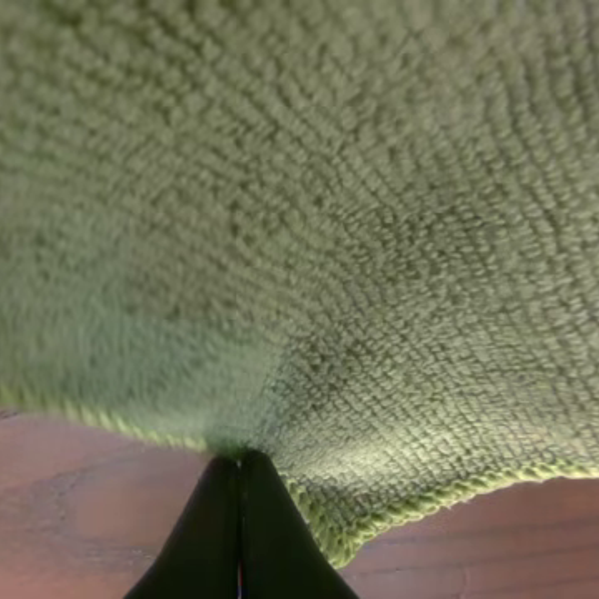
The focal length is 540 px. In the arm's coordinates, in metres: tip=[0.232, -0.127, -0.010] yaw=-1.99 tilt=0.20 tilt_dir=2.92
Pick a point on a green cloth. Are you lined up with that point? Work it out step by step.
Green cloth: at (233, 222)
Spot straight below the gripper: (229, 474)
Error right in the image ≈ 0.001 m
Error up in the image ≈ 0.052 m
Image right, in the arm's axes = (cos(yaw), sin(yaw)) = (cos(-1.99), sin(-1.99)) = (-0.407, -0.913)
Image up, in the arm's axes = (-sin(yaw), cos(yaw)) = (0.913, -0.407)
Move = error right × image right + error up × image up = 0.001 × (-0.407, -0.913) + 0.052 × (0.913, -0.407) = (0.047, -0.022) m
New position = tip + move = (0.232, -0.127) + (0.047, -0.022) = (0.279, -0.149) m
Length of the move = √(0.047² + (-0.022)²) = 0.052 m
Lined up (within 0.02 m)? 0.052 ≥ 0.02, so no
